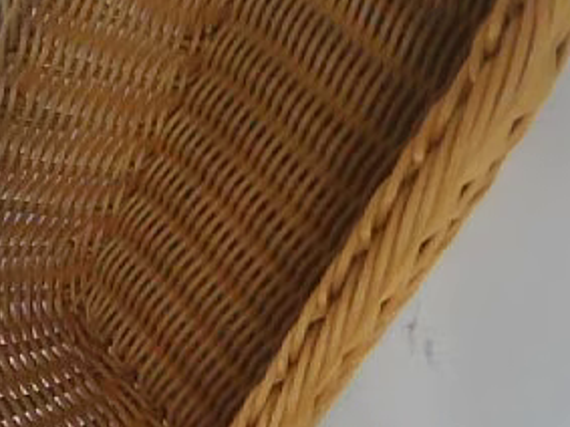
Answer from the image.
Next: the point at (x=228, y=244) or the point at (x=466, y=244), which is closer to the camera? the point at (x=466, y=244)
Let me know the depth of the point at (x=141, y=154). approximately 40.9 centimetres
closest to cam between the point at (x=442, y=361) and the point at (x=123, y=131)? the point at (x=442, y=361)
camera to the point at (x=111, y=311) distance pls approximately 41.9 centimetres
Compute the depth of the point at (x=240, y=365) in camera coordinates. approximately 37.7 centimetres
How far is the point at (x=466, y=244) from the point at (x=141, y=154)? approximately 14.2 centimetres
